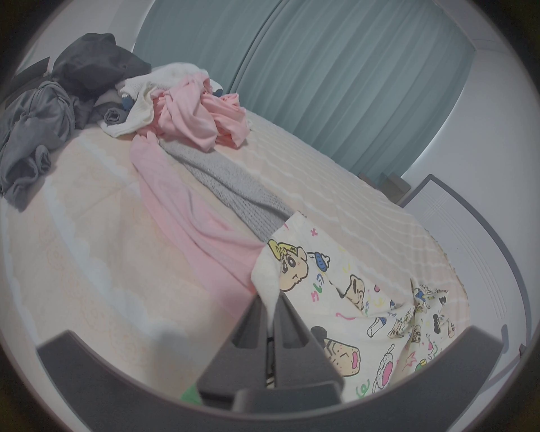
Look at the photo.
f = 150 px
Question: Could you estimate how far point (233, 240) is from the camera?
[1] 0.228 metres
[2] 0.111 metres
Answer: [2] 0.111 metres

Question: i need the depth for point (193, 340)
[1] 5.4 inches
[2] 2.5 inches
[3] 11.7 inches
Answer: [2] 2.5 inches

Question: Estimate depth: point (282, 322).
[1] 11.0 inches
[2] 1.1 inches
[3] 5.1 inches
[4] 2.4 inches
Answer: [4] 2.4 inches

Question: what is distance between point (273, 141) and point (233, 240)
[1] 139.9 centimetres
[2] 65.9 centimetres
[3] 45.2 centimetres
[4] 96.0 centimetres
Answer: [3] 45.2 centimetres

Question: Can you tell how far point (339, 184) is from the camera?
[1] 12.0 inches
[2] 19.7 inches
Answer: [2] 19.7 inches

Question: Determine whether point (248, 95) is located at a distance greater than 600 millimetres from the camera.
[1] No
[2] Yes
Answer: [2] Yes

